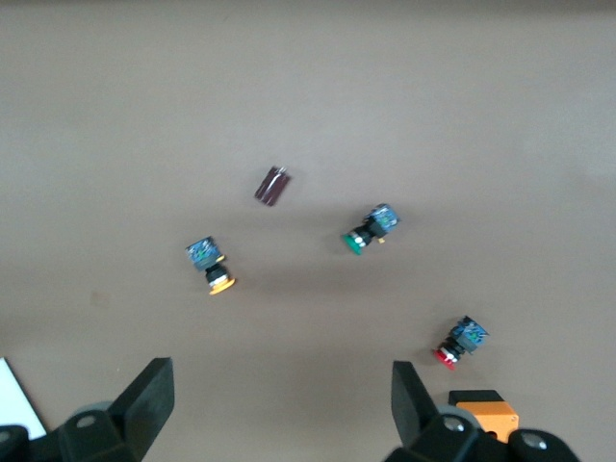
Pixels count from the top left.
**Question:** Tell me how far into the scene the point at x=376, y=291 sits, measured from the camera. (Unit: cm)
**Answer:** Around 56.1 cm.

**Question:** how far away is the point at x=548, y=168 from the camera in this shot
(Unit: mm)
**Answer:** Around 530 mm.

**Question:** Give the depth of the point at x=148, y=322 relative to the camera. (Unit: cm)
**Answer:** Around 57.2 cm.

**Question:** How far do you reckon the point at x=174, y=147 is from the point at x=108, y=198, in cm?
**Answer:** Around 12.6 cm.

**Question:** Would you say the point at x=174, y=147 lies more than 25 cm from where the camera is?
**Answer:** Yes.

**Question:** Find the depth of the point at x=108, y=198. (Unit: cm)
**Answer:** Around 54.2 cm.

